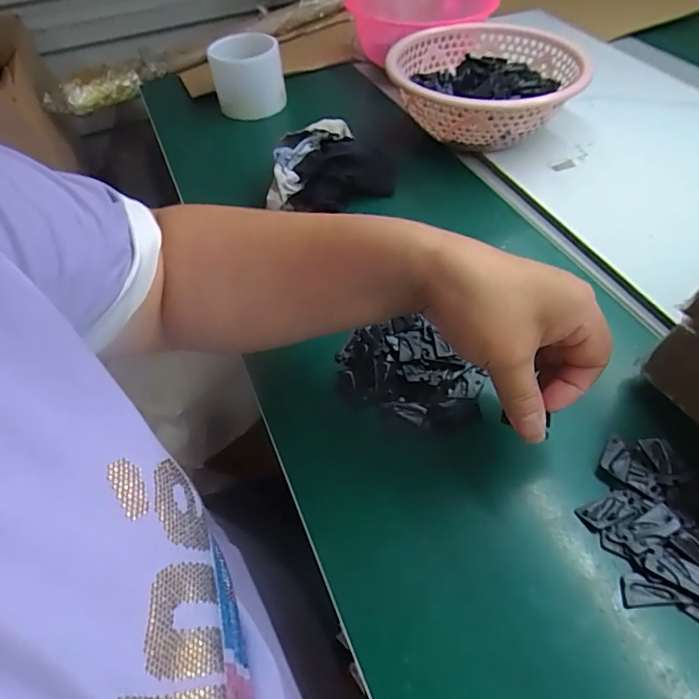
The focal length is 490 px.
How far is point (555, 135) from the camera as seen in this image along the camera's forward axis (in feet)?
1.76

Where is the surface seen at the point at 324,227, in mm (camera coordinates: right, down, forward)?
(-15, -72, 290)

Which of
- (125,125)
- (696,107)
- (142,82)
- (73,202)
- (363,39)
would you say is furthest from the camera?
(125,125)

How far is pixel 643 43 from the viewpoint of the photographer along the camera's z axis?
0.66 metres

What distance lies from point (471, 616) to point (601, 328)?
0.17 m

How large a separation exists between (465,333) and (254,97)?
1.592 ft

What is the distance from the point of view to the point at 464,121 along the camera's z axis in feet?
1.55

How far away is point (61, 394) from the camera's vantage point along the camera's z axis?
0.636ft

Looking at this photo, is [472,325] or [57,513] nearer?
[57,513]

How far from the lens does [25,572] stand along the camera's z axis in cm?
15.6

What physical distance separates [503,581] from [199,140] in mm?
733

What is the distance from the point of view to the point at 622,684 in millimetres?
246

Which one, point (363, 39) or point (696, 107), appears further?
point (363, 39)

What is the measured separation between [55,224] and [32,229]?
0.55 inches

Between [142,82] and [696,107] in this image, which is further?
[142,82]

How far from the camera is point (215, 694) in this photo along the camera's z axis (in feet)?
0.64

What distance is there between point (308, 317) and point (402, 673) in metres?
0.20

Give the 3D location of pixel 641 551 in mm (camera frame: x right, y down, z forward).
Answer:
(166, 115, 279)

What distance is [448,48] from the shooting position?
562 mm

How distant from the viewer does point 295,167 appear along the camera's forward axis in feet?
1.55

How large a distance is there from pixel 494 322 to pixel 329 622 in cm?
29.0

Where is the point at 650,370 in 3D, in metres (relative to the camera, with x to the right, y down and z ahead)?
(0.208, 0.015, 0.337)

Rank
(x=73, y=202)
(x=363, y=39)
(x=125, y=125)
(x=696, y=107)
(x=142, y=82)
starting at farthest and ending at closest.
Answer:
(x=125, y=125) → (x=142, y=82) → (x=363, y=39) → (x=696, y=107) → (x=73, y=202)
